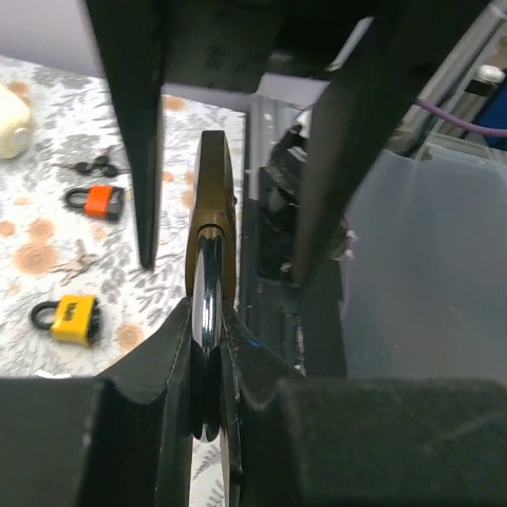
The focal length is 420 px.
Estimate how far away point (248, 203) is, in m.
0.590
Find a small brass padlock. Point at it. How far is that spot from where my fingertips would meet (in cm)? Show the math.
Where the fingertips would meet: at (206, 307), depth ≈ 14.9 cm
Small brass padlock: at (76, 324), depth ≈ 39.9 cm
Ahead = object depth - fingertip depth = 39.9 - 14.9 = 25.0 cm
Right of the fingertips ≈ -12.8 cm
Down from the fingertips ≈ 4.7 cm
Distance = √(ahead² + right² + down²) = √(25.0² + (-12.8)² + 4.7²) = 28.5 cm
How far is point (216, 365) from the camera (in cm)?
10.0
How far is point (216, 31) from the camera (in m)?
0.140
